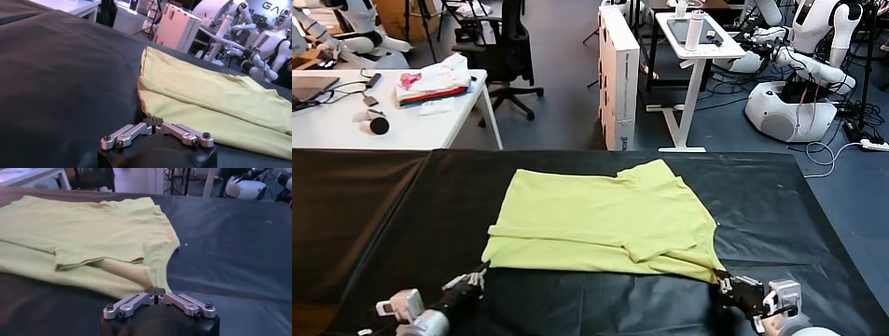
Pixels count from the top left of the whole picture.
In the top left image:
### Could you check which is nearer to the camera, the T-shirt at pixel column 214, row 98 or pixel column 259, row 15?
Pretty sure it's the T-shirt at pixel column 214, row 98.

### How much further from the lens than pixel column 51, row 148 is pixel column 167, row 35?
Close to 130.5 centimetres.

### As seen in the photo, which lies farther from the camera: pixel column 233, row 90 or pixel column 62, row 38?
Pixel column 233, row 90 is deeper.

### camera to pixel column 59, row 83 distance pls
About 23.9 centimetres from the camera.

